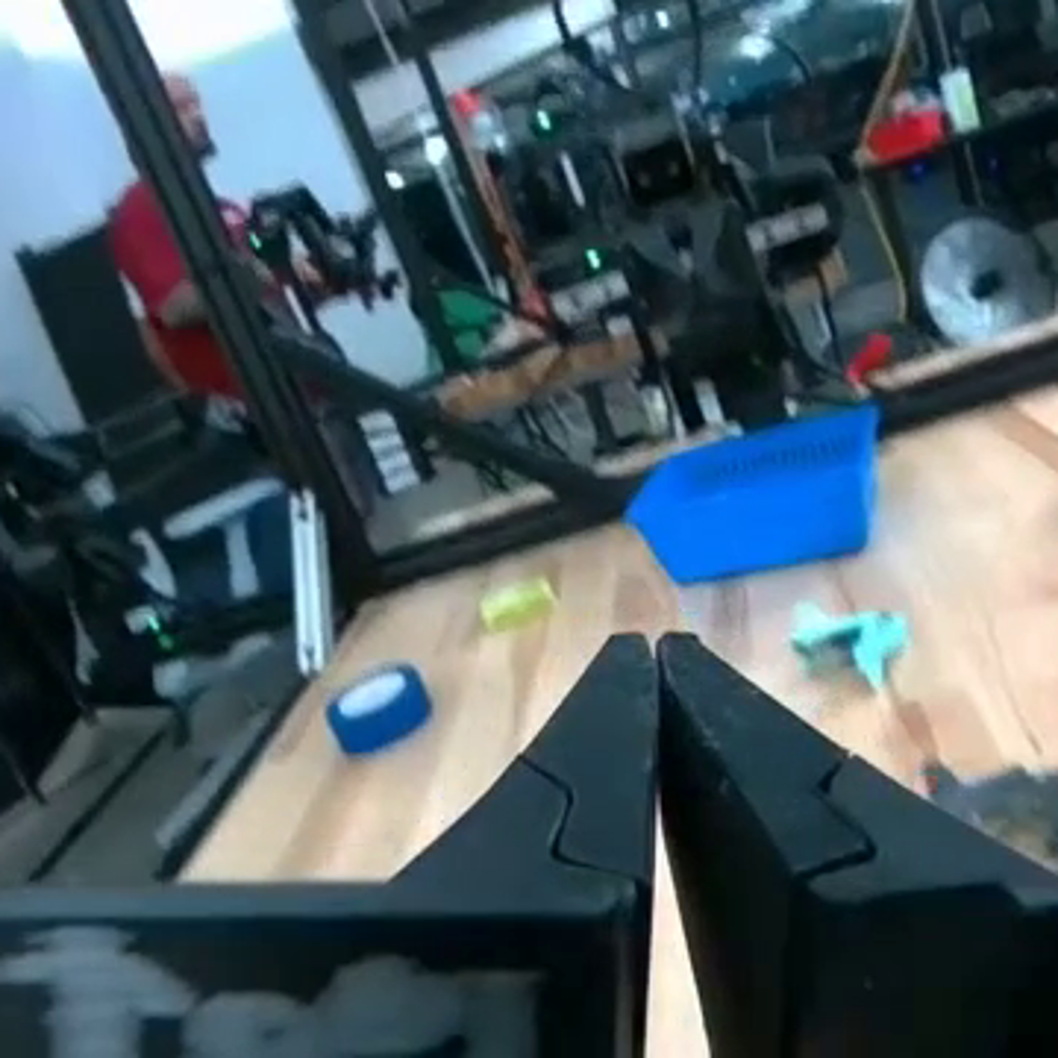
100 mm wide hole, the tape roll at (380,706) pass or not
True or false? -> True
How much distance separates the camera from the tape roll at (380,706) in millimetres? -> Approx. 551 mm
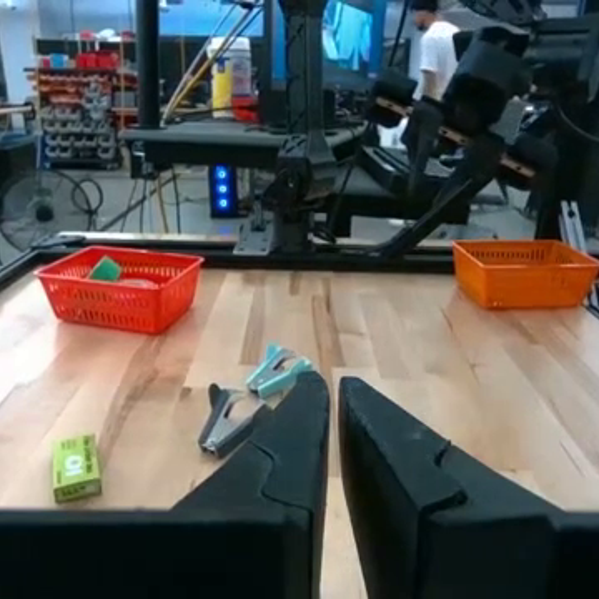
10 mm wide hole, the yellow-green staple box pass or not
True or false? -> False
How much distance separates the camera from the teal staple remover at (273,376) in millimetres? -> Approx. 469 mm
